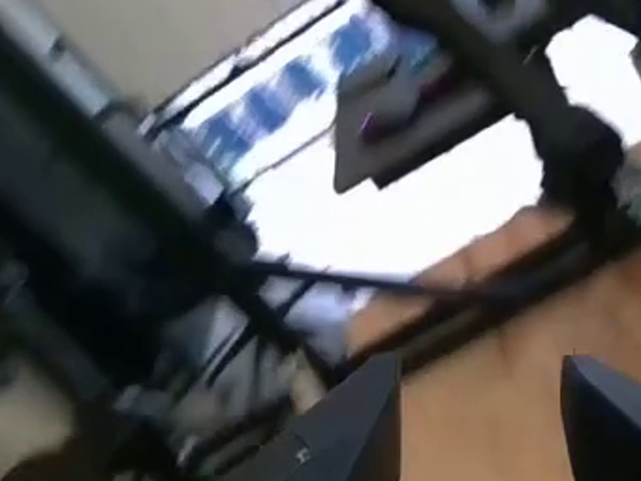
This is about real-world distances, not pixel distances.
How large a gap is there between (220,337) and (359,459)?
320.6 centimetres

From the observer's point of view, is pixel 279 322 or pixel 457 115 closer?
pixel 279 322

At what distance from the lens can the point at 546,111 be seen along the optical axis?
1.885 ft

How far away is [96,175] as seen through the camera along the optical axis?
0.549m

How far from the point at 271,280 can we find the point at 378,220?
1.562ft

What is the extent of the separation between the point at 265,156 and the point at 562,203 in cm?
318.3

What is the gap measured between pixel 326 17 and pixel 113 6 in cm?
107.4

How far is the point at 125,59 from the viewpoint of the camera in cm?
352.1

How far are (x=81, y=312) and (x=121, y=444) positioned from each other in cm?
188.8

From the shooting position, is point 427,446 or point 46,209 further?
point 46,209

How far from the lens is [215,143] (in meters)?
3.691

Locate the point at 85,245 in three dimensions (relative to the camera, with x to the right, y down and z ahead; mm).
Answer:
(-863, 23, 2497)

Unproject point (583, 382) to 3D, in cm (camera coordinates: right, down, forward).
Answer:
(4.0, 2.2, 8.6)

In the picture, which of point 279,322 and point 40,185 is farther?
point 40,185

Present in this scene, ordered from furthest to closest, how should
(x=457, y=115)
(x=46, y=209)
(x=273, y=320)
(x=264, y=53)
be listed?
(x=264, y=53)
(x=46, y=209)
(x=457, y=115)
(x=273, y=320)

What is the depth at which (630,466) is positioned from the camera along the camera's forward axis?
70mm

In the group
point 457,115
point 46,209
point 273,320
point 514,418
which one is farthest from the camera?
point 46,209

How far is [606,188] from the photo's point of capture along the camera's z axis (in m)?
0.592

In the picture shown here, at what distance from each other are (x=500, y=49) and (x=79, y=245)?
7.118 feet

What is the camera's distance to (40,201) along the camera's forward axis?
247.9cm

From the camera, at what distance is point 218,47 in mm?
3453

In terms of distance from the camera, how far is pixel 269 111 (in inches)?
140.51

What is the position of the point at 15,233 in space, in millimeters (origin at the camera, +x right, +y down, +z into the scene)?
(-1055, -17, 2394)
